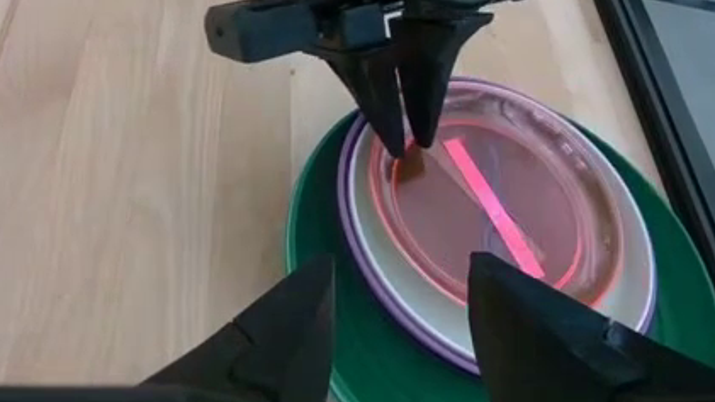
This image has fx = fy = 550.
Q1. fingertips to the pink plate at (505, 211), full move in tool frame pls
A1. Right by 3.2 in / down by 2.9 in / forward by 7.7 in

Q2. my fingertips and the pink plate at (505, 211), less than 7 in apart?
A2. No

